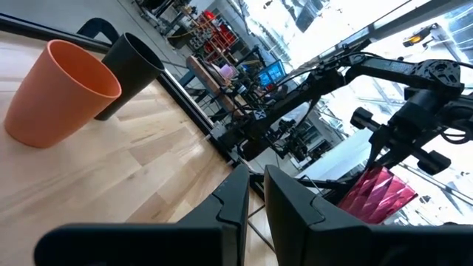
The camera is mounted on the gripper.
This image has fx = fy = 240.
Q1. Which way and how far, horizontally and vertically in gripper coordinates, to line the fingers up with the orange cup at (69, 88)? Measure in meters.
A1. left 0.166 meters, then up 0.021 meters

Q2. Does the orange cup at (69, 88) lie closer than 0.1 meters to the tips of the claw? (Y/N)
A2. N

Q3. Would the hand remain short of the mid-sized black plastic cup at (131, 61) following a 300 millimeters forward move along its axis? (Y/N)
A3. N

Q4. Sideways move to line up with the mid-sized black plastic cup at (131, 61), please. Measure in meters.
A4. left 0.160 meters

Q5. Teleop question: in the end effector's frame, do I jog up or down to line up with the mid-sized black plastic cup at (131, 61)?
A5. up

